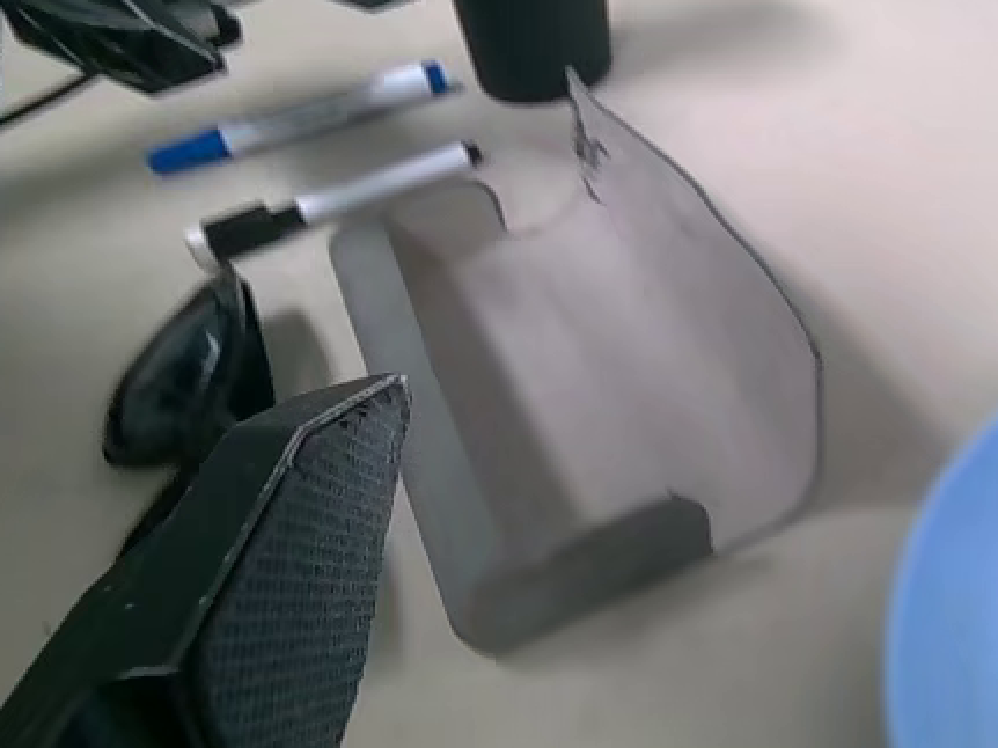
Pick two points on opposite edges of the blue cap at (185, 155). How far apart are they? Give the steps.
True size ≈ 3.3 cm
Opposite edges: (151, 167), (226, 142)
Size in pixels = √((226 - 151)² + (167 - 142)²) = 79 px
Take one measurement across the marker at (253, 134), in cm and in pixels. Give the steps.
True size ≈ 13.1 cm
Opposite edges: (151, 167), (442, 74)
Size in pixels = √((442 - 151)² + (167 - 74)²) = 305 px
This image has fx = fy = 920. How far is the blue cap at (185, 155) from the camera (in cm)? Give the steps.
Depth = focal length × true size / size in pixels = 920 × 3.3 / 79 = 38.4 cm
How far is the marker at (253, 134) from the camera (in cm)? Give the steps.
Depth = focal length × true size / size in pixels = 920 × 13.1 / 305 = 39.5 cm
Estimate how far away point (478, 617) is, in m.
0.21
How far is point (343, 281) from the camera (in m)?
0.29
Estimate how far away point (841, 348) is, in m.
0.26
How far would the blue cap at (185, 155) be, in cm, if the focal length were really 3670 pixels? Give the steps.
Depth = focal length × true size / size in pixels = 3670 × 3.3 / 79 = 153.3 cm
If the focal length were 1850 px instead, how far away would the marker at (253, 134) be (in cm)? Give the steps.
Depth = focal length × true size / size in pixels = 1850 × 13.1 / 305 = 79.5 cm
